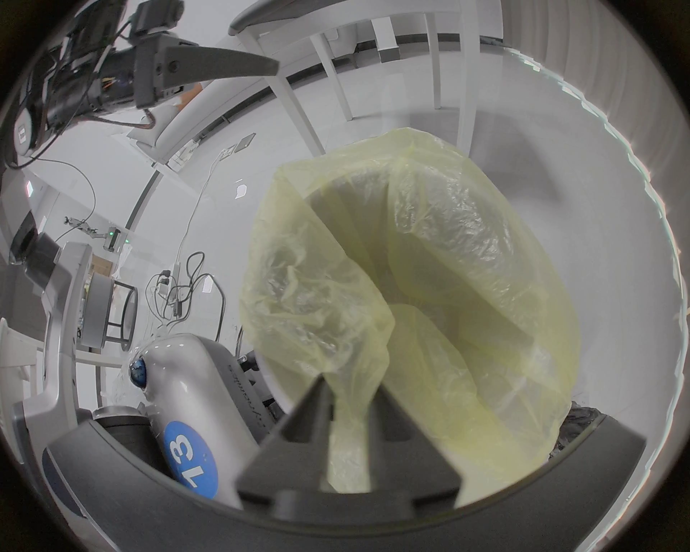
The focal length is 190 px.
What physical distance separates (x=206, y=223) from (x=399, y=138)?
0.877 m

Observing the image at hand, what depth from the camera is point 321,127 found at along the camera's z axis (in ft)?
2.086

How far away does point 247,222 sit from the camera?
0.576 m

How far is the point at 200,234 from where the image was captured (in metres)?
0.684

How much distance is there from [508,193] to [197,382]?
25.56 inches

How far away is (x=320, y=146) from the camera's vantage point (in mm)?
383

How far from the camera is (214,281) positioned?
54.5 cm

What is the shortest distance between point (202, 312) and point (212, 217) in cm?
42.1

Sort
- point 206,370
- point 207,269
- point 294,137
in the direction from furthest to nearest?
point 294,137 > point 207,269 > point 206,370

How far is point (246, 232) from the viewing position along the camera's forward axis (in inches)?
22.16

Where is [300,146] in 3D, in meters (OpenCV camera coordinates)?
(-0.171, -0.510, 0.631)

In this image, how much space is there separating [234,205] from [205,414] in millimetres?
725

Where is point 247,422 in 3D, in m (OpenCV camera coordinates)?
(-0.105, 0.158, 0.155)

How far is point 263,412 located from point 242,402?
3.1cm

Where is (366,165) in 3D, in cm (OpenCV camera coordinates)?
(1.7, -8.5, 13.1)

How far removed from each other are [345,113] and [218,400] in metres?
0.871

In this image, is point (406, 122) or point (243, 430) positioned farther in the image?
point (406, 122)

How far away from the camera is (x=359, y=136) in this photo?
53.8 centimetres

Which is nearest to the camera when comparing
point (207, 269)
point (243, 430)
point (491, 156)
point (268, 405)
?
point (243, 430)

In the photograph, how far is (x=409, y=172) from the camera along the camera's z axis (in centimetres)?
11.7

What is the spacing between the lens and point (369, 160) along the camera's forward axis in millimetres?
131

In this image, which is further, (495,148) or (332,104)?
(332,104)

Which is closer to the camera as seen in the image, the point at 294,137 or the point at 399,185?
the point at 399,185
